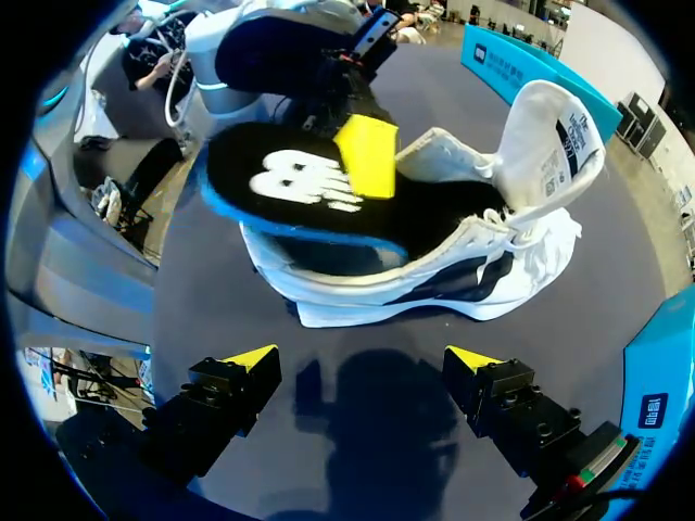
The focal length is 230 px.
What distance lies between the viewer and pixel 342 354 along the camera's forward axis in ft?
0.602

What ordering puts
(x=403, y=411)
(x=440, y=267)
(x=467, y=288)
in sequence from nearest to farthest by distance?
(x=440, y=267) < (x=467, y=288) < (x=403, y=411)

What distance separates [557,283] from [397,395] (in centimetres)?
20.8

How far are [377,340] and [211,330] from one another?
0.173 meters

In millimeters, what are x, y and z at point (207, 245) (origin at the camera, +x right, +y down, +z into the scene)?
(-191, -26, 235)

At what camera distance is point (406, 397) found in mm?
166

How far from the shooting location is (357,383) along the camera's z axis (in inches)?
6.82

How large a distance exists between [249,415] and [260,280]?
16.0 cm

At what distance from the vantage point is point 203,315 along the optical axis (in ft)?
0.667

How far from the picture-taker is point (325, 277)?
11.9 cm

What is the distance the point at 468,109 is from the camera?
0.992 feet

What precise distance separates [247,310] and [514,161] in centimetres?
25.1

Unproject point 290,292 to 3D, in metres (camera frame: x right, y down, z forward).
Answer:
(-0.043, 0.015, 0.131)

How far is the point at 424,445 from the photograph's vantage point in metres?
0.147

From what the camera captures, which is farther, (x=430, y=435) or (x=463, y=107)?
(x=463, y=107)

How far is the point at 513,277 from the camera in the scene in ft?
0.476

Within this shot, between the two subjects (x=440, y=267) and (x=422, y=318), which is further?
(x=422, y=318)

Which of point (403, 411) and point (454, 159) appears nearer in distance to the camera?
point (454, 159)

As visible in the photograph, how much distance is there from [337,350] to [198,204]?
11.22 inches

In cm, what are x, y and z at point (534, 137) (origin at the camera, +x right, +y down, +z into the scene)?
(9.1, -6.9, 8.0)

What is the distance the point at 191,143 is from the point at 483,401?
9.396ft

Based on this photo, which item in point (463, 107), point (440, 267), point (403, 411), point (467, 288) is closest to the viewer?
point (440, 267)

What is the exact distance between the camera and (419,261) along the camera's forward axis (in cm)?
10.4
